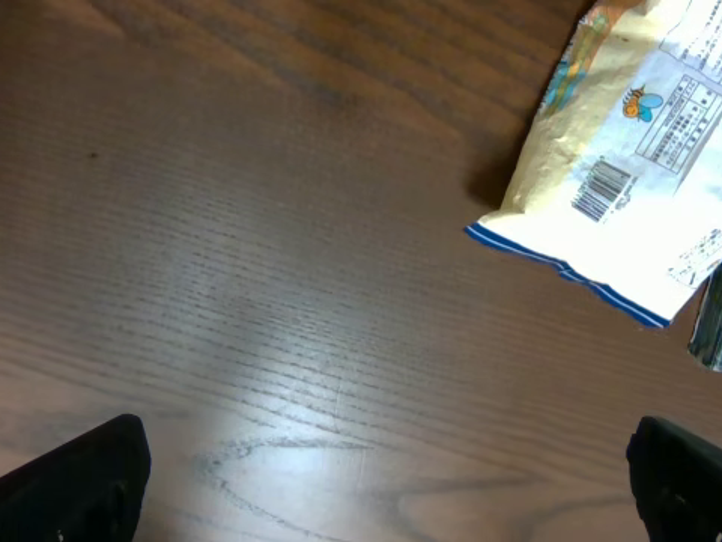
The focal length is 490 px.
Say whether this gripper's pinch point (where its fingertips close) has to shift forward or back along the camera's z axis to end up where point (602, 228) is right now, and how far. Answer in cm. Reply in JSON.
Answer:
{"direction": "forward", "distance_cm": 11.7}

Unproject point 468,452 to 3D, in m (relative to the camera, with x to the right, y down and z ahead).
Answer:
(0.066, 0.112, 0.297)

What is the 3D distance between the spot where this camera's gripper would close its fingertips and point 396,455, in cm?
21.5

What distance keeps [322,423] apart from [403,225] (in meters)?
0.125

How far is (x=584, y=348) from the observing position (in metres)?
0.279

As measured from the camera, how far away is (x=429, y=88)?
23.2 centimetres

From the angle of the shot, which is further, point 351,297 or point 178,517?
point 178,517

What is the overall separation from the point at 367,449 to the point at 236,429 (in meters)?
0.077

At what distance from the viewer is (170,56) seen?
0.223 metres

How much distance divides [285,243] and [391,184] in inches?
2.43

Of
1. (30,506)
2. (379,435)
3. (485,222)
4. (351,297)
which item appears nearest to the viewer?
(30,506)

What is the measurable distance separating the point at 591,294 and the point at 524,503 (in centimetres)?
14.7

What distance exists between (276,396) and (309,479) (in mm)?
61

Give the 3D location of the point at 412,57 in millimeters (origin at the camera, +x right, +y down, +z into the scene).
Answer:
(24, -100, 227)

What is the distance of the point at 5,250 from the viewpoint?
0.246m

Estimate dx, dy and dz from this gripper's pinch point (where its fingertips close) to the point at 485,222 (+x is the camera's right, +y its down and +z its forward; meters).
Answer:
(0.053, -0.056, 0.125)

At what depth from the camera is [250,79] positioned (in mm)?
227

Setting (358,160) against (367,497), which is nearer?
(358,160)

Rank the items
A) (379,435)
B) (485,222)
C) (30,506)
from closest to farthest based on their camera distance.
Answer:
(30,506) < (485,222) < (379,435)

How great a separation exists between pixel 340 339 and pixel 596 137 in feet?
0.529

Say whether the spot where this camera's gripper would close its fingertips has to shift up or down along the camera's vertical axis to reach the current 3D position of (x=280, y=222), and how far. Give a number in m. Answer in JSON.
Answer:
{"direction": "up", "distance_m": 0.058}

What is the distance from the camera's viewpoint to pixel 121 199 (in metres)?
0.241

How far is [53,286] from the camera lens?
25.2 cm

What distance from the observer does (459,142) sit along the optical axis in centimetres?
24.0

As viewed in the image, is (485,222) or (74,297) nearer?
(485,222)

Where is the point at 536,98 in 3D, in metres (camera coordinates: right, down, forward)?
(0.086, -0.085, 0.235)

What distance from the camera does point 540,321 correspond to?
0.893 feet
